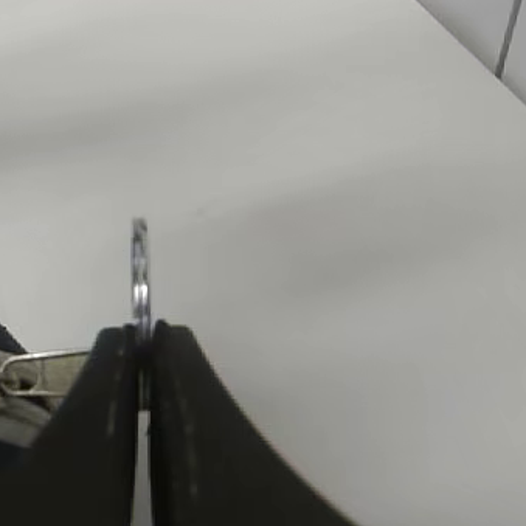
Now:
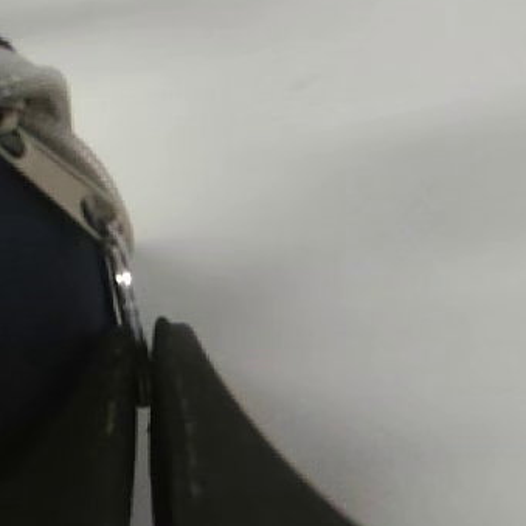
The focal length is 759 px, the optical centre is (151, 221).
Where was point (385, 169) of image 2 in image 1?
[284, 290]
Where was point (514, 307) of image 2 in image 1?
[400, 416]
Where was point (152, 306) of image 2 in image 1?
hidden
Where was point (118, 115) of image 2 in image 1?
[44, 249]
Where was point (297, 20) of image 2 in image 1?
[196, 144]
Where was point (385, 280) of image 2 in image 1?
[293, 398]
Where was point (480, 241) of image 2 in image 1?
[368, 354]
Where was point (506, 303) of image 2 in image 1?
[393, 412]
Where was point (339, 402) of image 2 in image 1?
hidden
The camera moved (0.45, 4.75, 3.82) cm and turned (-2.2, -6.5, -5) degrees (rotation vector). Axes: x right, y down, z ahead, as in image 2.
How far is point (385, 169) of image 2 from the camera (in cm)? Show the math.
Same point in image 1: (284, 290)
Lens distortion: small
Corrected for the turn = (284, 290) rotated by (2.2, 6.5, 5) degrees = (369, 278)
Parallax in y = 278 - 169 = 109 px
Pixels from centre = 278 - 221 = 57 px
Depth = (focal length · move down - pixels from centre · move ahead) / parallax = (759 · 4.75 - 57 · 3.82) / 109 = (3605.25 - 217.74) / 109 = 3387.51 / 109 = 31.1 cm
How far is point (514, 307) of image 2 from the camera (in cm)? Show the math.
Same point in image 1: (400, 416)
Lens distortion: small
Corrected for the turn = (400, 416) rotated by (2.2, 6.5, 5) degrees = (479, 418)
Parallax in y = 418 - 307 = 111 px
Pixels from centre = 418 - 221 = 197 px
Depth = (focal length · move down - pixels from centre · move ahead) / parallax = (759 · 4.75 - 197 · 3.82) / 111 = (3605.25 - 752.54) / 111 = 2852.71 / 111 = 25.7 cm
